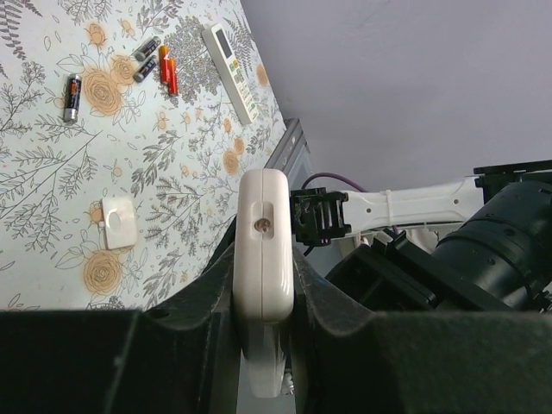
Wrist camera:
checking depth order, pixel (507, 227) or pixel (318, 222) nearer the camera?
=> It's pixel (507, 227).
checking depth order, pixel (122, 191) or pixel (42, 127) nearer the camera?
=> It's pixel (42, 127).
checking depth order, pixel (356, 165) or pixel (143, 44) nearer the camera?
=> It's pixel (143, 44).
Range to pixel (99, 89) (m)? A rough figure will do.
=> Looks like 0.32 meters.
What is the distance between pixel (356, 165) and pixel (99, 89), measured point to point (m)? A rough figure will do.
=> 0.59 meters
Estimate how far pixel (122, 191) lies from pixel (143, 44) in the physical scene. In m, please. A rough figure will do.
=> Roughly 0.17 meters in a straight line.
